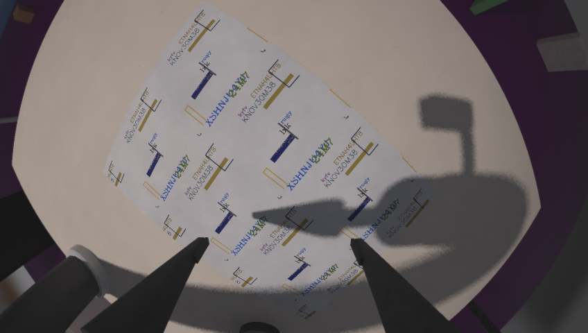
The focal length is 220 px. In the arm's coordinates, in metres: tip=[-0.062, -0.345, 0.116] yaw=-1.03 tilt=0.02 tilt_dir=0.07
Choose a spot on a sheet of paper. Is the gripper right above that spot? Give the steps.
Sheet of paper: at (261, 165)
Spot straight below the gripper: (280, 214)
Gap right in the picture ≈ -0.016 m
Gap up in the picture ≈ 0.046 m
Picture right, in the arm's axes = (cos(yaw), sin(yaw)) = (cos(-1.03), sin(-1.03)) = (0.515, -0.857)
Picture up, in the arm's axes = (-sin(yaw), cos(yaw)) = (0.857, 0.515)
Move = gap right · picture right + gap up · picture up = -0.016 · (0.515, -0.857) + 0.046 · (0.857, 0.515) = (0.031, 0.037) m
Target = tip + move = (-0.062, -0.345) + (0.031, 0.037) = (-0.031, -0.308) m
Length of the move = √(0.031² + 0.037²) = 0.048 m
Lined up (within 0.02 m)? 0.048 ≥ 0.02, so no
